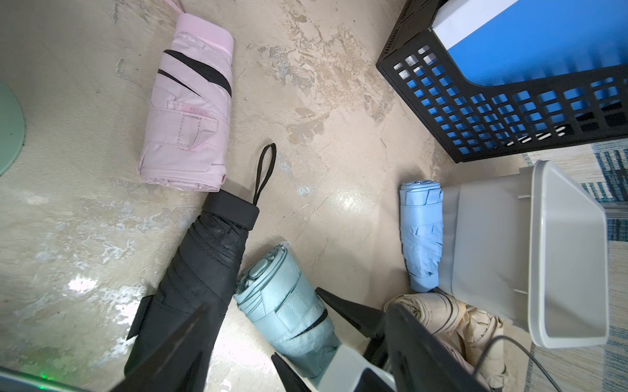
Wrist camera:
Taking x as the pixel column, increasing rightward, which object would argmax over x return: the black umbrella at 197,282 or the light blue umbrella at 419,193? The light blue umbrella
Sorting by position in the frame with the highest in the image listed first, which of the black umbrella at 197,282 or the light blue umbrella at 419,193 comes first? The light blue umbrella
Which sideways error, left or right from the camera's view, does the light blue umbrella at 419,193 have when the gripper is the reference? Right
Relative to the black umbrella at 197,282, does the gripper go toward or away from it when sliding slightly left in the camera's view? Toward
